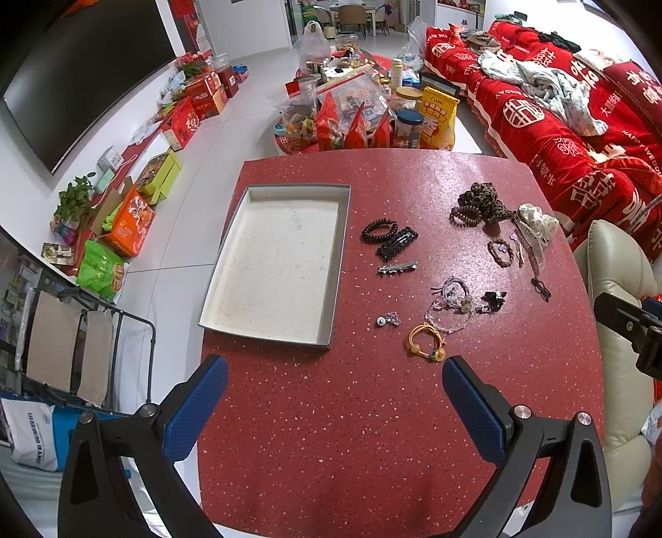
(1) Camera distance of the surface at 337,391?
Solution: It's about 0.331 metres away.
(2) What's the depth of the surface at 470,186 in this frame?
Solution: Approximately 0.472 metres.
(3) Given the surface at 321,123 and the surface at 416,464, return the one farther from the camera.
Solution: Farther: the surface at 321,123
